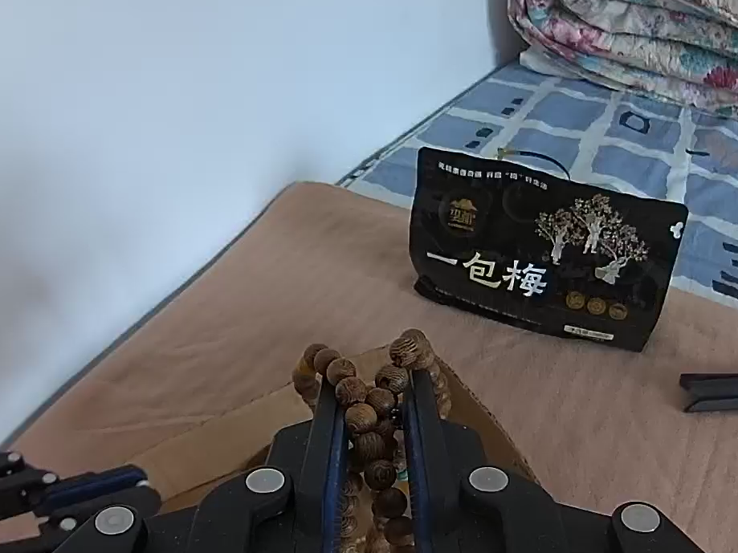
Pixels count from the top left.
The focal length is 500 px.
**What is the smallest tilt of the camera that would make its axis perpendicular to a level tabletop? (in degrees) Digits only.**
49

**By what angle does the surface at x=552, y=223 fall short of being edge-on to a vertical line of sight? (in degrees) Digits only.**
7

